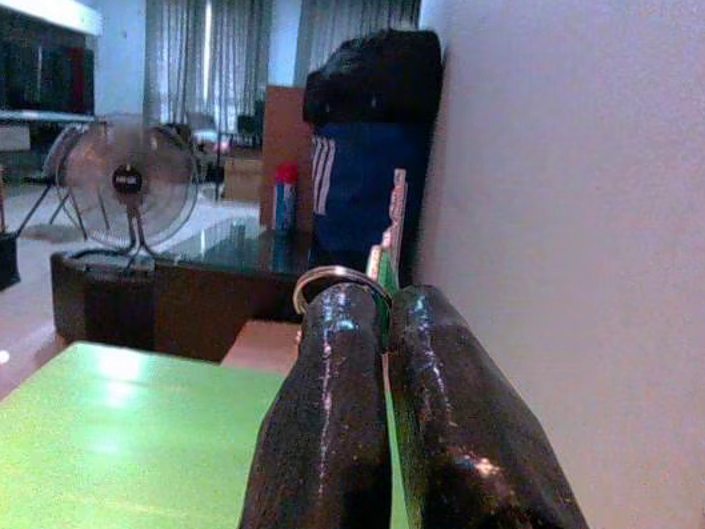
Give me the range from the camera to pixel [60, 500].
41.3 centimetres
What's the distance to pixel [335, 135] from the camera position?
114.3 centimetres
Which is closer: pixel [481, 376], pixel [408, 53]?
Pixel [481, 376]
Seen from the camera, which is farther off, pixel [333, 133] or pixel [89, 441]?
Pixel [333, 133]
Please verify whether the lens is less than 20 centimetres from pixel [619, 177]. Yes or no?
No
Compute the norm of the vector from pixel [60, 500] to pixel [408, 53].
94.1 centimetres
